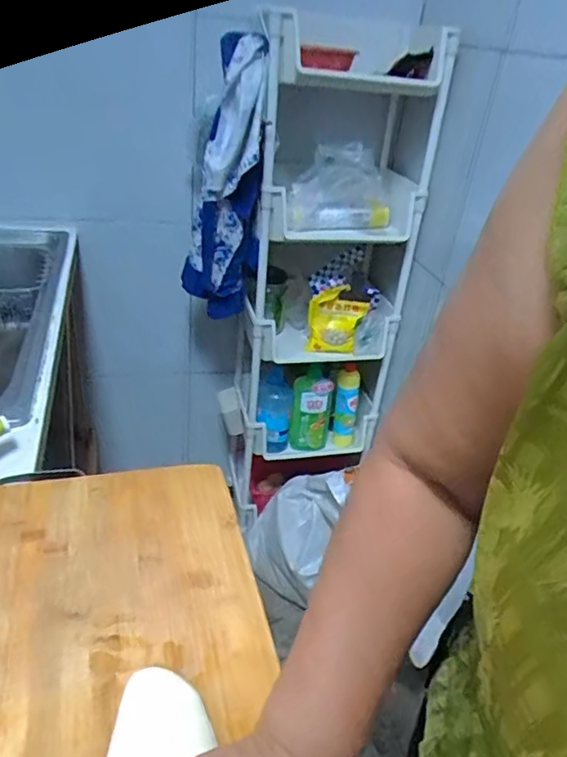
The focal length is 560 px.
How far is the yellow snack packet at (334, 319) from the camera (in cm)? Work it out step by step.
Opposite edges: (338, 285), (338, 353)
Physical size ≈ 15.7 cm
Apparent size = 353 − 285 = 68 px
Distance from the camera = focal length × physical size / apparent size = 560 × 15.7 / 68 = 129.3 cm
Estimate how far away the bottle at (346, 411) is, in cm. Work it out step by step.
Opposite edges: (350, 362), (342, 448)
Physical size ≈ 21.7 cm
Apparent size = √((350 − 342)² + (448 − 362)²) = 86 px
Distance from the camera = focal length × physical size / apparent size = 560 × 21.7 / 86 = 141.3 cm
